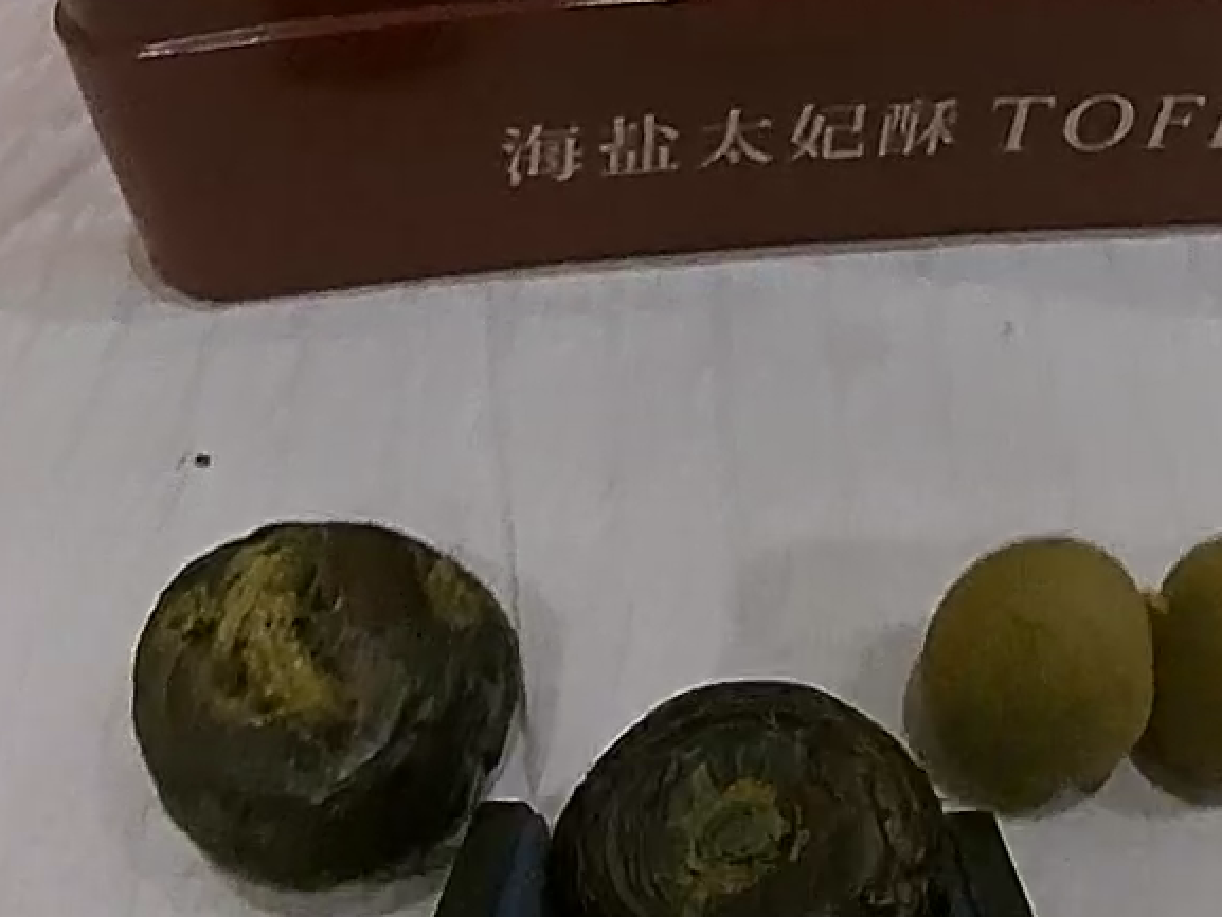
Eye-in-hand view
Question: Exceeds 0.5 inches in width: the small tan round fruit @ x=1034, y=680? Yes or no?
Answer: Yes

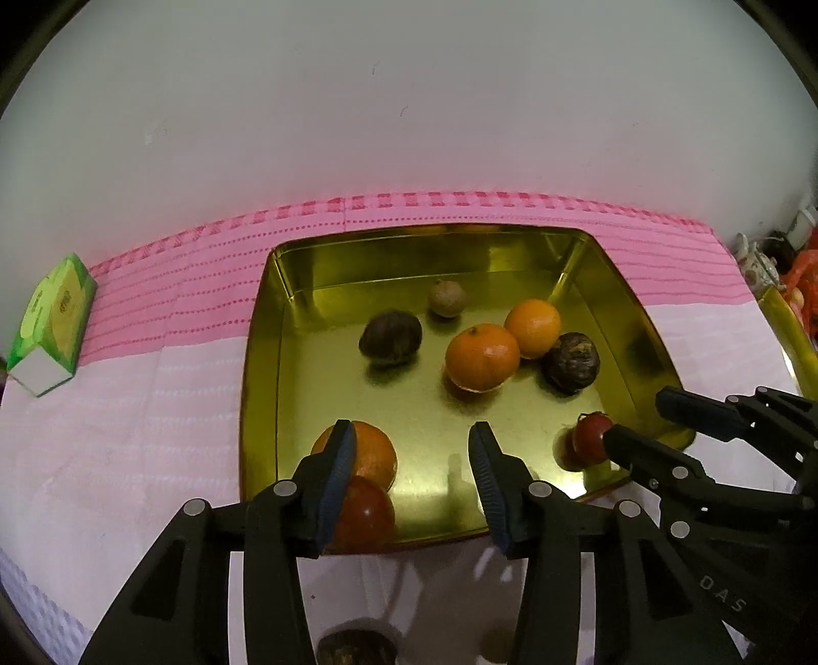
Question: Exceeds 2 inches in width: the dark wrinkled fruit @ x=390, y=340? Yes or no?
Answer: No

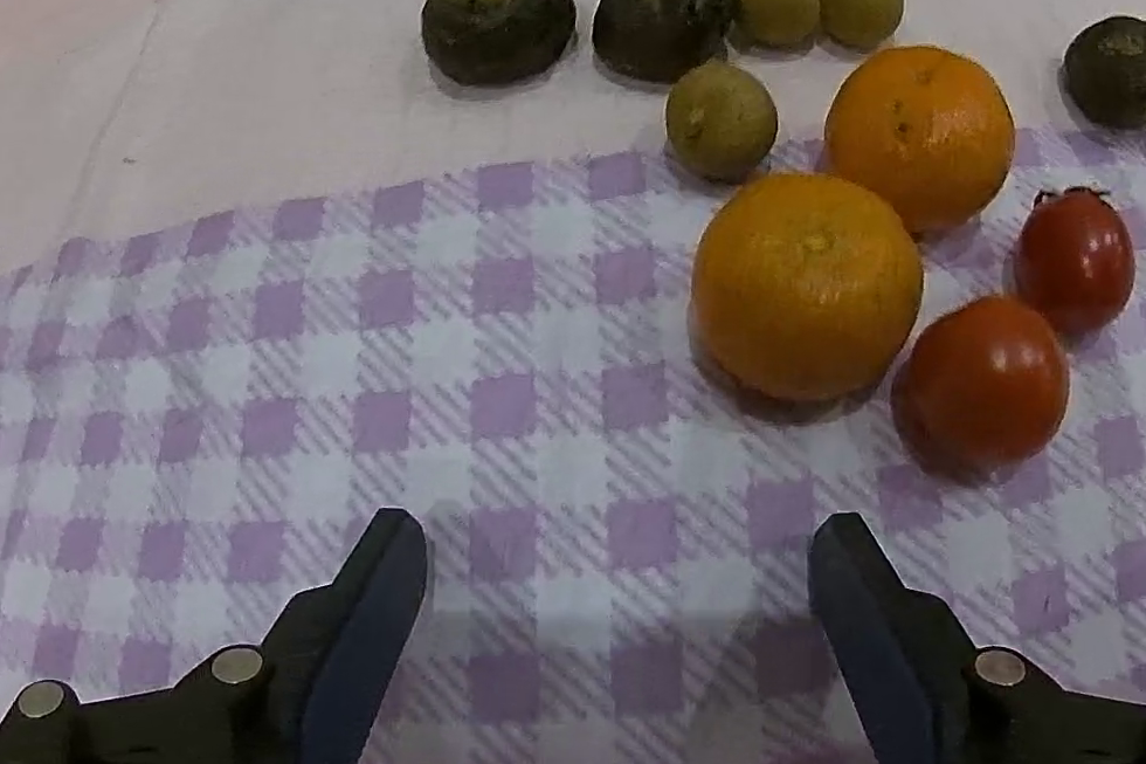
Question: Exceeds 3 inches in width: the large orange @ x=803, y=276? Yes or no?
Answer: No

